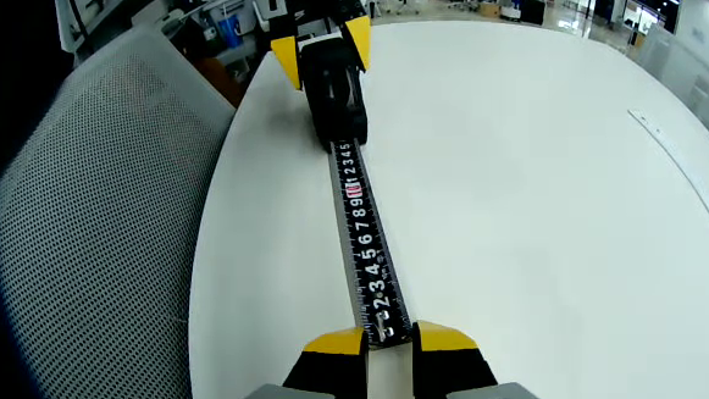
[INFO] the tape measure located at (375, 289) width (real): 0.026 meters
